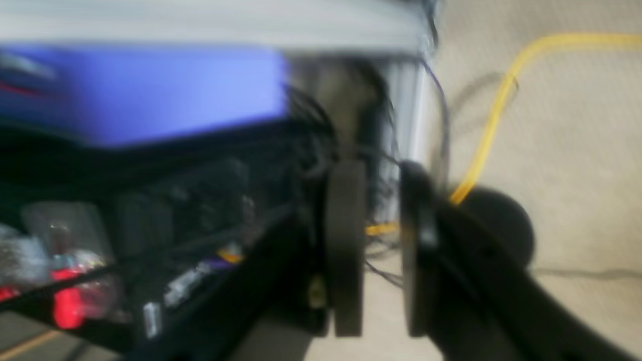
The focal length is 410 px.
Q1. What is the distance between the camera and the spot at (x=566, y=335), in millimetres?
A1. Approximately 54 millimetres.

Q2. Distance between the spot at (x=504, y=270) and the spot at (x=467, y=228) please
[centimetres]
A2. Approximately 1.5 centimetres.

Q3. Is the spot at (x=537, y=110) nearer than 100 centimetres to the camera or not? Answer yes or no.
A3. Yes.

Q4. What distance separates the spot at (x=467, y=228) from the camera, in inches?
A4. Approximately 3.3 inches.

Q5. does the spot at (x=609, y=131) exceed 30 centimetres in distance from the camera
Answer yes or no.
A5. Yes.

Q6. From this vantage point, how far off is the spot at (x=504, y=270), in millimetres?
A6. Approximately 70 millimetres.

